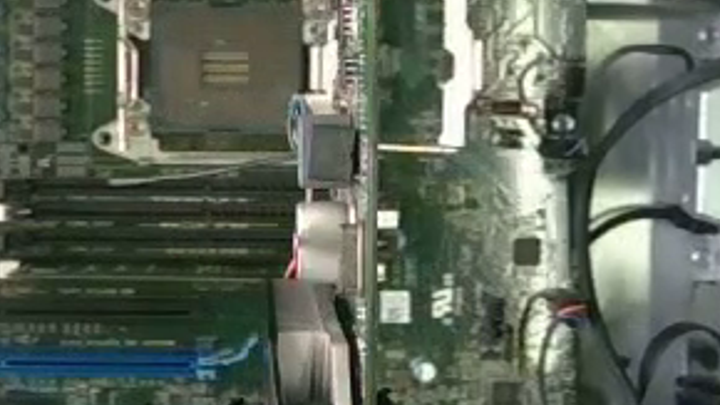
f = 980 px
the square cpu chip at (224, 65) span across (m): 0.060
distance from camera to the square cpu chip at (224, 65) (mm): 383
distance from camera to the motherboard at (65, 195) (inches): 15.1
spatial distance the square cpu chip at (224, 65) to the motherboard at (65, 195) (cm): 8.0
